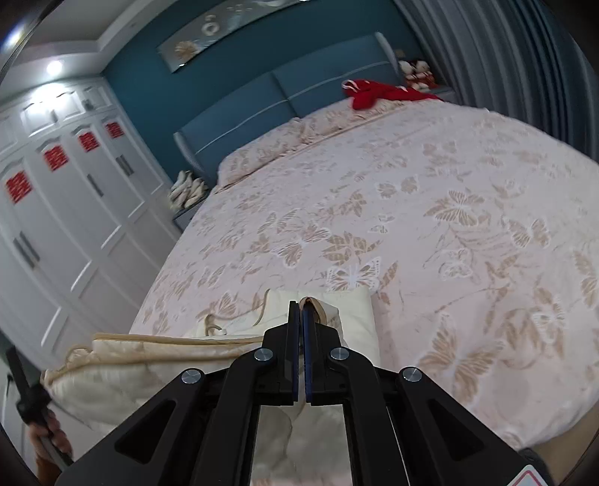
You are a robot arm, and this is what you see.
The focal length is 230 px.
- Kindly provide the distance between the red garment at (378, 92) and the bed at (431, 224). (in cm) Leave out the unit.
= 126
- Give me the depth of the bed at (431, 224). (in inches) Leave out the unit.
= 16
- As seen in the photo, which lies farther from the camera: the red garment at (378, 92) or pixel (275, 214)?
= red garment at (378, 92)
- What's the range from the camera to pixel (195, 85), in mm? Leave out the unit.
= 1465
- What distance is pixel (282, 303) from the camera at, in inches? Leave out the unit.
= 16
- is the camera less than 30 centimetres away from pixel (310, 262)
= No
